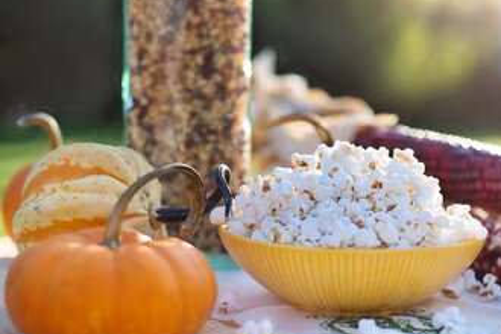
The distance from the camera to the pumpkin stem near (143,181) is 0.735 meters.
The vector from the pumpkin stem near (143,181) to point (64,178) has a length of 0.175 meters.
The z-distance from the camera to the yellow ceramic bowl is 0.779 meters.
